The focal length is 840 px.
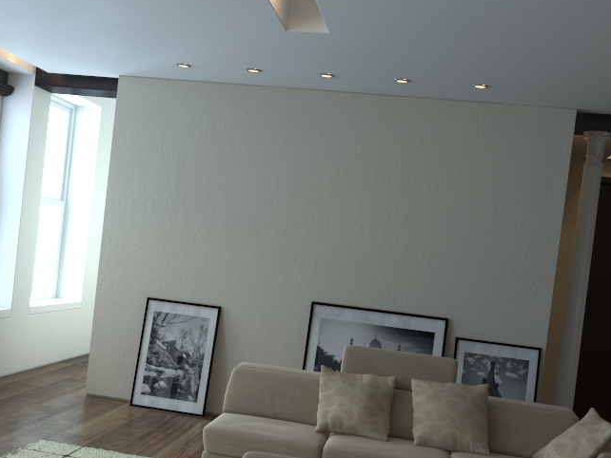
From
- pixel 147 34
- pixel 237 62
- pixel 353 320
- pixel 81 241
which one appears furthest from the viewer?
pixel 81 241

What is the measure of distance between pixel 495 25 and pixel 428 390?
7.70 feet

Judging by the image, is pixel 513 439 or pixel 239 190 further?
pixel 239 190

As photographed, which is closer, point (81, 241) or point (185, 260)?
point (185, 260)

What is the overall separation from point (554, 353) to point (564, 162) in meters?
3.50

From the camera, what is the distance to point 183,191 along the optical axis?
767 centimetres

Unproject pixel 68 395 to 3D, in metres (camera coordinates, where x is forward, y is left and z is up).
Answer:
(7.56, 2.18, -1.53)

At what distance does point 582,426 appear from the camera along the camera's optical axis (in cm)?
528

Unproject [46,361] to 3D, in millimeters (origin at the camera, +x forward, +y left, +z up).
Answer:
(9065, 2859, -1461)

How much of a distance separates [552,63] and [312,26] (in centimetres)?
162

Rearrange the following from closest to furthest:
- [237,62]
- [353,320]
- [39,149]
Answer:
[237,62]
[353,320]
[39,149]

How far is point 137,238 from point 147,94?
1.33 metres

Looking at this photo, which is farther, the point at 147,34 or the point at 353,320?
the point at 353,320

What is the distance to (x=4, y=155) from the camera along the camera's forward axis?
822 centimetres

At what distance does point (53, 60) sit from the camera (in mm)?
7411

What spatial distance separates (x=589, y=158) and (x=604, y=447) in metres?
3.32

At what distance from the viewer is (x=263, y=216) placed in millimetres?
7560

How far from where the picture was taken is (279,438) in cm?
526

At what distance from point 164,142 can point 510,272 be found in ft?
10.7

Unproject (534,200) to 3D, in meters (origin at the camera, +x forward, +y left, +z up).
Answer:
(7.27, -1.91, 0.23)

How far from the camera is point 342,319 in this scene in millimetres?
7391

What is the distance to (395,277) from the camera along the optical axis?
7385mm

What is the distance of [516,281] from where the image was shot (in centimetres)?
725
